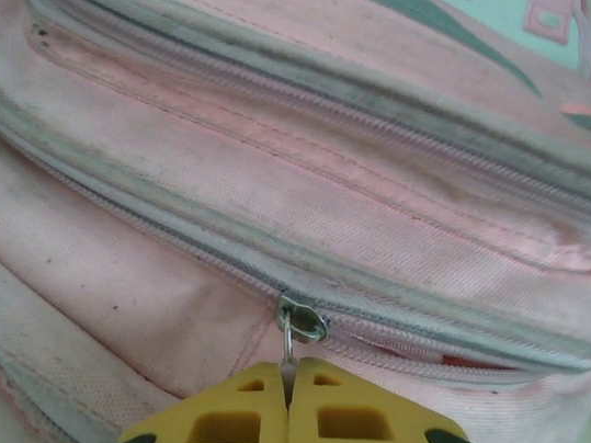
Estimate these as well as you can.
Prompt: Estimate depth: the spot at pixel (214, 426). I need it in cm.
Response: Approximately 7.2 cm.

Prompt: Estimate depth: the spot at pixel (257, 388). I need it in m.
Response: Close to 0.080 m.

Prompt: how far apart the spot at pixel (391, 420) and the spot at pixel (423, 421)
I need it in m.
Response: Approximately 0.005 m.

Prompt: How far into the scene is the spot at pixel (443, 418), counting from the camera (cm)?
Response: Depth: 6.7 cm.

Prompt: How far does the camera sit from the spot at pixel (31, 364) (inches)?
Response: 4.3 in or so.

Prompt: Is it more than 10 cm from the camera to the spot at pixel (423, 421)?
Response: no

